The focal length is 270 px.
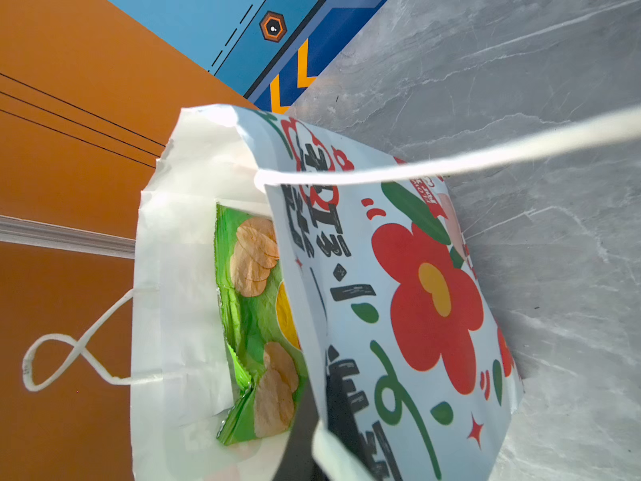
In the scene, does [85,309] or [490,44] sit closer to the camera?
[490,44]

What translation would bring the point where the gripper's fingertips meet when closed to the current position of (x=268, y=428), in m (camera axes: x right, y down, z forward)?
(-0.035, 0.070, 0.088)

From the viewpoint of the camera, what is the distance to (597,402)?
0.218 m

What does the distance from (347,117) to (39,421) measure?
86.2cm

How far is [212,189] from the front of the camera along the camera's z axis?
0.194 metres

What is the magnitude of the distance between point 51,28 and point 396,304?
1.973 feet

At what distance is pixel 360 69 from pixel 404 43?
0.080 metres

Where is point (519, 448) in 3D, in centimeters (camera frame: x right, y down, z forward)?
(17.8, 17.4, 24.3)

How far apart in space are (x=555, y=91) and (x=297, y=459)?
14.76 inches

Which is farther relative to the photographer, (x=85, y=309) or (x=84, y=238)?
(x=84, y=238)

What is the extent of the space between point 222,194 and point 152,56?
0.421m

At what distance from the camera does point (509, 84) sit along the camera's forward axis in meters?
0.300

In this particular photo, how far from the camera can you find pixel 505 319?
0.870 ft

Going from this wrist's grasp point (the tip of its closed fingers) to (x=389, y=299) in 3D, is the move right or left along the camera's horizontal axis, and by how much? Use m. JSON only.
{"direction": "right", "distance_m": 0.033}

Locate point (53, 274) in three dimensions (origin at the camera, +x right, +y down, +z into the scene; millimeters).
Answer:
(-695, 82, 712)

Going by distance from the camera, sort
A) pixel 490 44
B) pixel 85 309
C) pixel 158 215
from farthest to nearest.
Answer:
pixel 85 309
pixel 490 44
pixel 158 215

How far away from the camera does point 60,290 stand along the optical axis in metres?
0.707

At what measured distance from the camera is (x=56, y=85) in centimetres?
45.7

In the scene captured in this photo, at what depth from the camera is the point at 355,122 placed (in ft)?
1.447

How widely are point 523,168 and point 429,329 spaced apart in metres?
0.238

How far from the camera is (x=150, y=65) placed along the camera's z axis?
1.525ft

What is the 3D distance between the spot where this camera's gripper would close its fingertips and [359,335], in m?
0.023

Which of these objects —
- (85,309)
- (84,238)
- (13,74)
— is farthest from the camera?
(84,238)

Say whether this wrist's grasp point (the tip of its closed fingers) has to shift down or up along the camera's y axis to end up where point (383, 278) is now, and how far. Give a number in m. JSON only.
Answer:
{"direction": "up", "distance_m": 0.030}

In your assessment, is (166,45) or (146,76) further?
(146,76)

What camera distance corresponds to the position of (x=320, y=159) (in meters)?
0.136

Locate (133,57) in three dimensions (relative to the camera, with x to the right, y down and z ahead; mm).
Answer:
(-314, -288, 449)
